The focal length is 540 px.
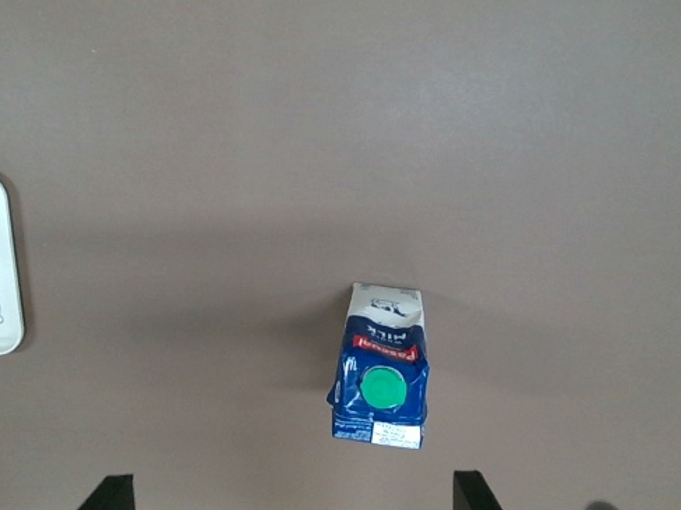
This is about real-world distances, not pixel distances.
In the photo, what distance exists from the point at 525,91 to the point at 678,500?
1.695 ft

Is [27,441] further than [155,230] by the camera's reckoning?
Yes

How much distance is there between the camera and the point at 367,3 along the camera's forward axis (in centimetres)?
55.4

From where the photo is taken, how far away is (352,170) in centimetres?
58.5

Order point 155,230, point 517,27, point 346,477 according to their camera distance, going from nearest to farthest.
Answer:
1. point 517,27
2. point 155,230
3. point 346,477

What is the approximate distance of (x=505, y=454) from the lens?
63.6 centimetres

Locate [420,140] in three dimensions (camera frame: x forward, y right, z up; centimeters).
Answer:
(57.6, 8.4, 12.0)

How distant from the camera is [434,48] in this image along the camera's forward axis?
558mm

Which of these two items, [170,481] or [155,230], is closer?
[155,230]

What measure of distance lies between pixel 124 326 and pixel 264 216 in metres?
0.217

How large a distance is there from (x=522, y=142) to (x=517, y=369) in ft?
0.830

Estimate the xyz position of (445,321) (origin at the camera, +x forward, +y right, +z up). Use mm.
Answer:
(610, 119, -75)

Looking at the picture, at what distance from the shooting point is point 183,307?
0.624 m

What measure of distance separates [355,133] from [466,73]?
128 millimetres

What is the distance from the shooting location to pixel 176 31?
569 mm

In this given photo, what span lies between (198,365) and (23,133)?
327 mm

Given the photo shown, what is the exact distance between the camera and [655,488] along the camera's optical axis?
2.078 feet

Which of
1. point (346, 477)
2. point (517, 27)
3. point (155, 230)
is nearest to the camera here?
point (517, 27)

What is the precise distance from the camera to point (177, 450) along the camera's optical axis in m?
0.659

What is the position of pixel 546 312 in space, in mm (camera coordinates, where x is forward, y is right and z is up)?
(602, 229, -65)

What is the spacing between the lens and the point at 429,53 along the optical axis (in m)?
0.560

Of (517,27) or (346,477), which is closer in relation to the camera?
(517,27)

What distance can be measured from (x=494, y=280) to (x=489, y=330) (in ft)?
0.191
